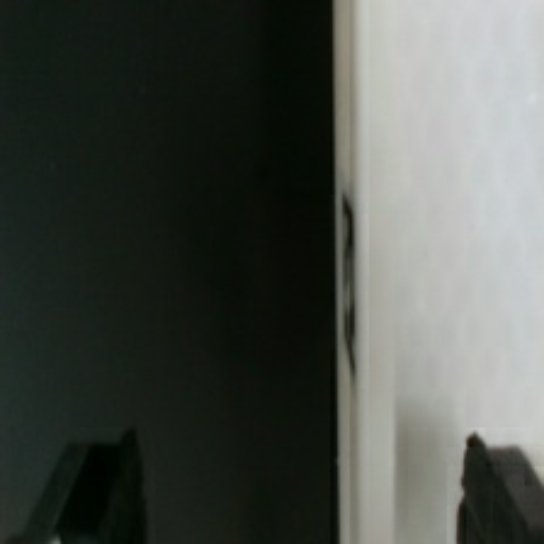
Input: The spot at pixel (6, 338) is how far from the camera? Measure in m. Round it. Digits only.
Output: 0.11
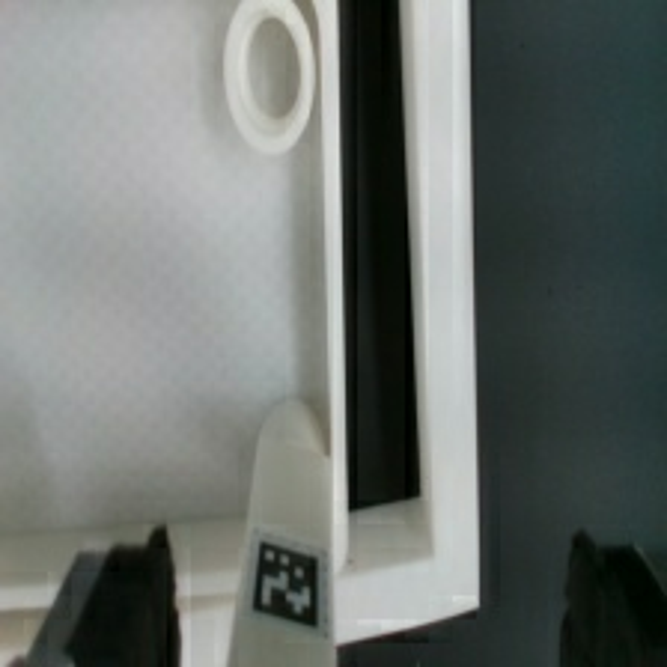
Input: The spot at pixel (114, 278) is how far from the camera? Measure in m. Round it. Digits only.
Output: 0.21
